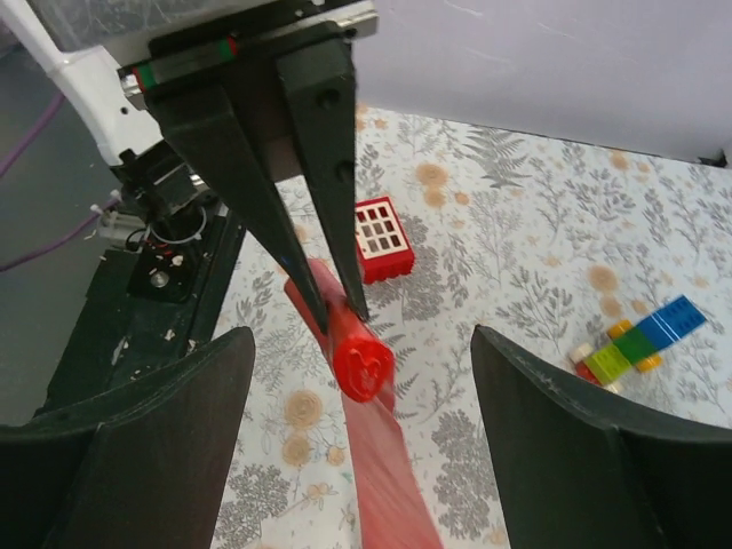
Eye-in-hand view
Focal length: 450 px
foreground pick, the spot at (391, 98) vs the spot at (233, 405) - the spot at (233, 405)
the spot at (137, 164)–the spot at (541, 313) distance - 47 cm
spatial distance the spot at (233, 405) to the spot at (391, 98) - 70 cm
